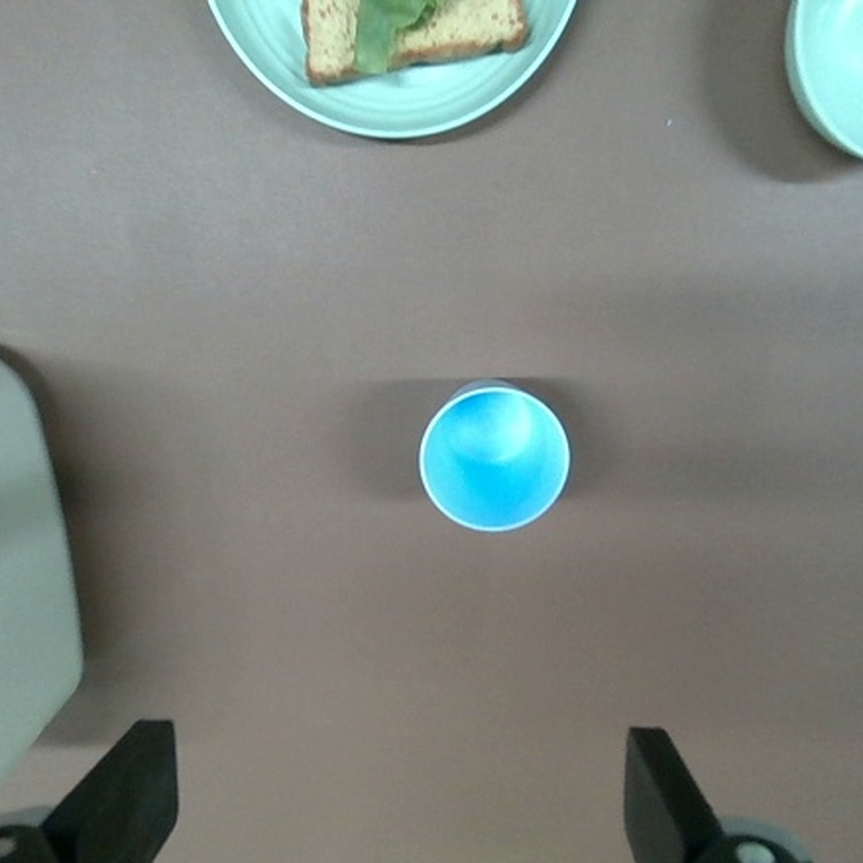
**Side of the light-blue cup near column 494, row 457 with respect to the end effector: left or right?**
right

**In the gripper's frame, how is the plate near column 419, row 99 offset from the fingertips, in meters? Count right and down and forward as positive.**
(-0.007, -0.246, 0.268)

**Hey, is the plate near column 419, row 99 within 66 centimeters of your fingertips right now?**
yes

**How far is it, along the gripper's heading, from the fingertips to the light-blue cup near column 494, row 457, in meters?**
0.319

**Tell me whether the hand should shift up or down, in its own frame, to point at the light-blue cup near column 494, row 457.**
up

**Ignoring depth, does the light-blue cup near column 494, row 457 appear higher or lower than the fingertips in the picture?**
higher

